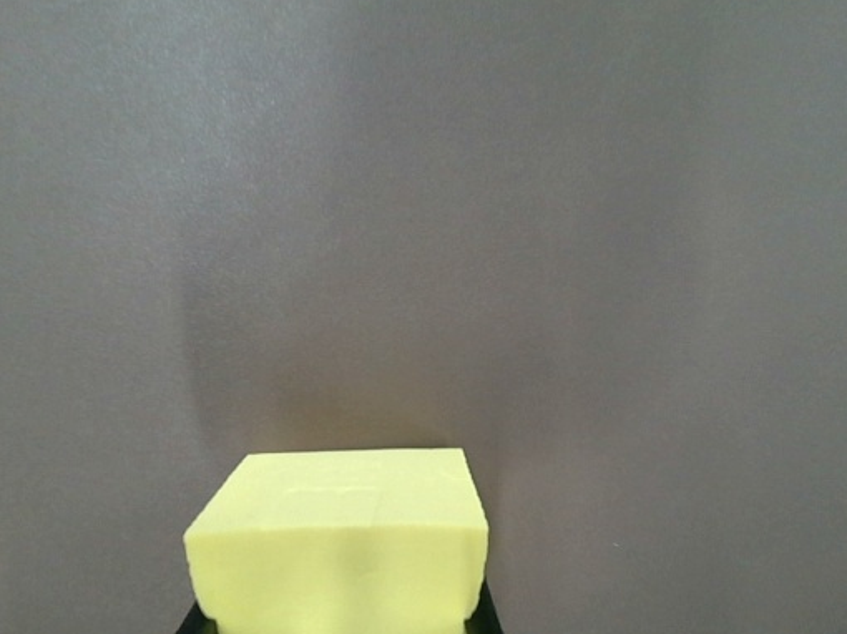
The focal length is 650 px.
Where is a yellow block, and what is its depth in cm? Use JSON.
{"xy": [339, 561], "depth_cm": 12.7}
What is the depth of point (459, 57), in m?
0.176
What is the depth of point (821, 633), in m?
0.202
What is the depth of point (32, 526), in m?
0.188
